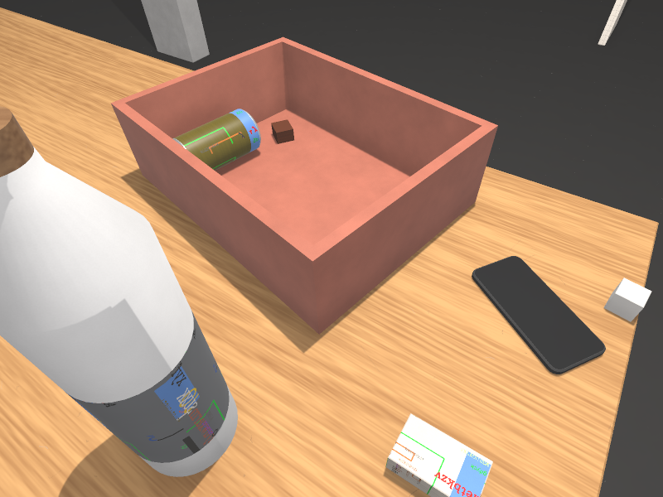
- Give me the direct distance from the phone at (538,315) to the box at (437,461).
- The direct distance between the phone at (538,315) and the box at (437,461) works out to 0.203 meters.
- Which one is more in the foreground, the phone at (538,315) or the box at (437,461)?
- In the comparison between the phone at (538,315) and the box at (437,461), the closer to the camera is the box.
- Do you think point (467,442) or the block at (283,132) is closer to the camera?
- Of point (467,442) and the block at (283,132), the camera is closer to point (467,442).
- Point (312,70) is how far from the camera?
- Point (312,70) has a depth from the camera of 0.672 meters.
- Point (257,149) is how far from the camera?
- From where the picture was taken, point (257,149) is about 0.685 meters away.
